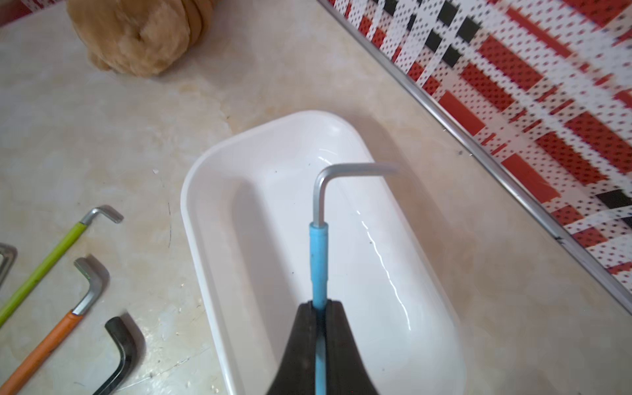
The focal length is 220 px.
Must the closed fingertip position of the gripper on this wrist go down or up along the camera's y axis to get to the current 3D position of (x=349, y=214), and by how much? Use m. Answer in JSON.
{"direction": "up", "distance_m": 0.031}

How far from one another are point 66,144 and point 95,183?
0.068 m

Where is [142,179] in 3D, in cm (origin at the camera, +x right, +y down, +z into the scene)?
(-20.5, -1.8, 26.0)

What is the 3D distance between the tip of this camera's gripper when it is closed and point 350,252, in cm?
14.9

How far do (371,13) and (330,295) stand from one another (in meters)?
0.371

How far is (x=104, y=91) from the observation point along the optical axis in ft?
0.973

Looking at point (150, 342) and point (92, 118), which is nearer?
point (150, 342)

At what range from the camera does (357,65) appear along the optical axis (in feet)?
1.103

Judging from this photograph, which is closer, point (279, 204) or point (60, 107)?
point (279, 204)

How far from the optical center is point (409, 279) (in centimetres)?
20.2

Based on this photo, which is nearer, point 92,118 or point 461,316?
point 461,316

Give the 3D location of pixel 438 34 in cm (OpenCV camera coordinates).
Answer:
(15.3, -18.7, 27.6)

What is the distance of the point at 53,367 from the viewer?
0.202 metres

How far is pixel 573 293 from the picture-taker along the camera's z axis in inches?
9.61

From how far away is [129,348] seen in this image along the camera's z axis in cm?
20.3

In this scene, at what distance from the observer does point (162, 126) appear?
0.929 ft

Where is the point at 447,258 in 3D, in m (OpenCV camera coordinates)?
(0.148, 0.065, 0.248)

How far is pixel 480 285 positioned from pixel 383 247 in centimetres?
12.0

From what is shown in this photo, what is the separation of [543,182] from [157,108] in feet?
1.639

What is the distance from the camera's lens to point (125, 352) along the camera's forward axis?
200 mm

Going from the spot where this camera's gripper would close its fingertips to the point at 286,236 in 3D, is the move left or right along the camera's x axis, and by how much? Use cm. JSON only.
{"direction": "left", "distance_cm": 3.3}

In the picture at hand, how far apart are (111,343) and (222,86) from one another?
296 millimetres

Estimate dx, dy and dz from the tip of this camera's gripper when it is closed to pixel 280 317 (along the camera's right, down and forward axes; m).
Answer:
(-0.036, 0.062, 0.125)

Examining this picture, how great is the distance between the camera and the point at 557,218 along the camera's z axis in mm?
277

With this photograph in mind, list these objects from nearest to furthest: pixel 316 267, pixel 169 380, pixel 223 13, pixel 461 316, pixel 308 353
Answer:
pixel 308 353 → pixel 316 267 → pixel 169 380 → pixel 461 316 → pixel 223 13

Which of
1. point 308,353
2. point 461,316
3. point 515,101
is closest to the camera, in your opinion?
point 308,353

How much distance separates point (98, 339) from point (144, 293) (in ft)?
0.166
